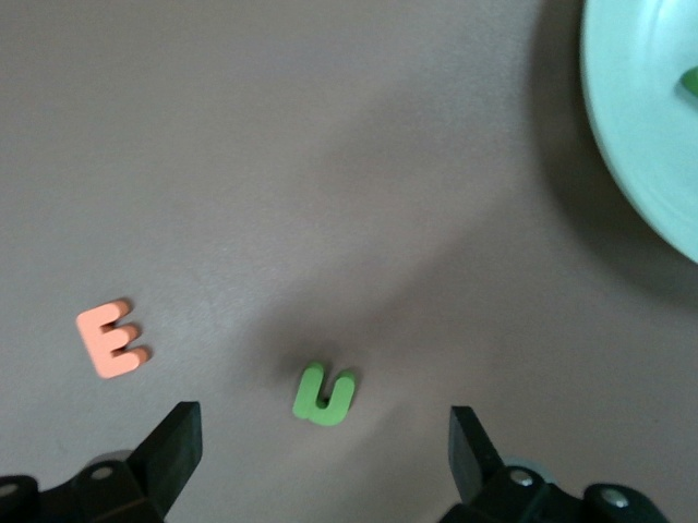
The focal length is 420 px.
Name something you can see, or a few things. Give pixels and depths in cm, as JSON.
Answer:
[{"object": "green plate", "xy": [644, 131], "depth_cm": 17.0}]

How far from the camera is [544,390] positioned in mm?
190

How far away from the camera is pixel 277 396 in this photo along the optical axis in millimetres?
194

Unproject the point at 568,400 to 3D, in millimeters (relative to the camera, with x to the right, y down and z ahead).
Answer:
(98, 61, 191)

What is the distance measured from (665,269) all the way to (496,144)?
0.093m

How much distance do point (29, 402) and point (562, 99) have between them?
0.276m

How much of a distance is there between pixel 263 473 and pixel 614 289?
181 mm

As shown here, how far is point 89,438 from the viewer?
0.651 ft

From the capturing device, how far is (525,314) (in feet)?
0.613

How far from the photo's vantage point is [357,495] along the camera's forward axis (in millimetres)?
198

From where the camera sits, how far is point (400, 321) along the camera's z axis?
18.9cm

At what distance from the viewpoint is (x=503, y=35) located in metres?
0.174

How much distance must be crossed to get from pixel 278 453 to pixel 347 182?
0.423 feet

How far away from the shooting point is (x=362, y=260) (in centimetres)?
18.6

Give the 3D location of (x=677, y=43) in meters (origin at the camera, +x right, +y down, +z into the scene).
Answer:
(0.131, -0.090, 0.169)
